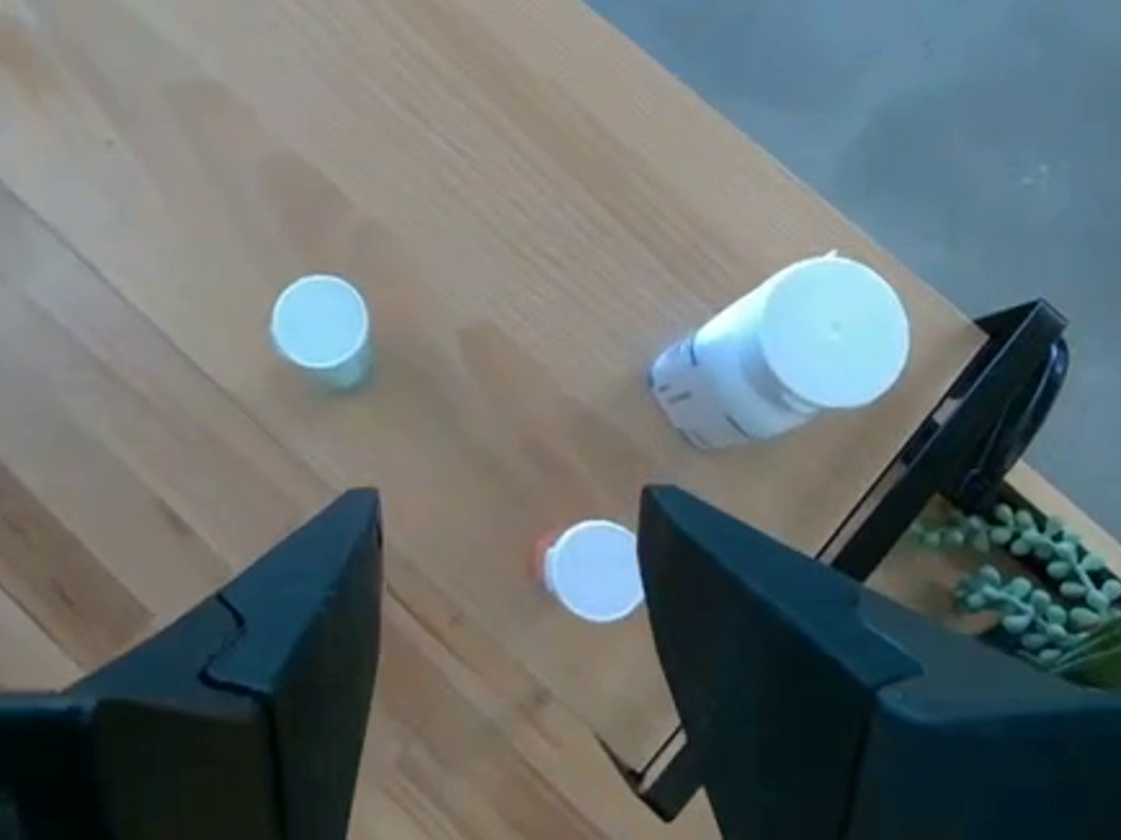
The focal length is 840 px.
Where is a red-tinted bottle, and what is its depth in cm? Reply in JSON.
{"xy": [594, 570], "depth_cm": 22.1}
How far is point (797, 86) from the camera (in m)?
1.33
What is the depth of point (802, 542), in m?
0.28
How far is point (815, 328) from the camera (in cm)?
20.9
